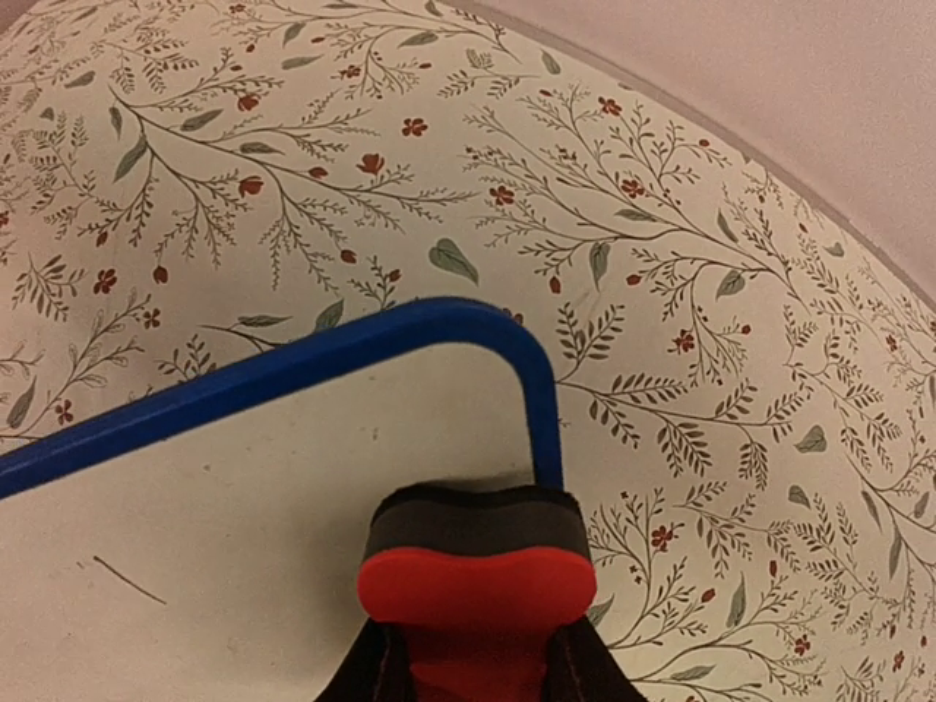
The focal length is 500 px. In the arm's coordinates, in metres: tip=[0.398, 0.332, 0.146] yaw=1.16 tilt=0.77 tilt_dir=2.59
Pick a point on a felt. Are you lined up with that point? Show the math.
Felt: pixel (476, 515)
Spot straight below the gripper: (477, 603)
Error right in the picture ≈ -0.003 m
Error up in the picture ≈ 0.019 m
Picture right, in the arm's axes = (cos(yaw), sin(yaw)) = (cos(1.16), sin(1.16)) = (0.399, 0.917)
Picture up, in the arm's axes = (-sin(yaw), cos(yaw)) = (-0.917, 0.399)
Move = error right × picture right + error up × picture up = -0.003 × (0.399, 0.917) + 0.019 × (-0.917, 0.399) = (-0.019, 0.005) m
Goal = tip + move = (0.398, 0.332) + (-0.019, 0.005) = (0.379, 0.337) m
Distance to move = √((-0.019)² + 0.005²) = 0.01965 m
Lined up (within 0.02 m)? 0.01965 < 0.02, so yes
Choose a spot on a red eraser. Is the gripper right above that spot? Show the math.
Red eraser: pixel (476, 578)
Spot straight below the gripper: (477, 603)
Error right in the picture ≈ -0.004 m
Error up in the picture ≈ 0.009 m
Picture right, in the arm's axes = (cos(yaw), sin(yaw)) = (cos(1.16), sin(1.16)) = (0.399, 0.917)
Picture up, in the arm's axes = (-sin(yaw), cos(yaw)) = (-0.917, 0.399)
Move = error right × picture right + error up × picture up = -0.004 × (0.399, 0.917) + 0.009 × (-0.917, 0.399) = (-0.010, 0.000) m
Goal = tip + move = (0.398, 0.332) + (-0.010, 0.000) = (0.388, 0.332) m
Distance to move = √((-0.010)² + 0.000²) = 0.010 m
Lined up (within 0.02 m)? 0.010 < 0.02, so yes
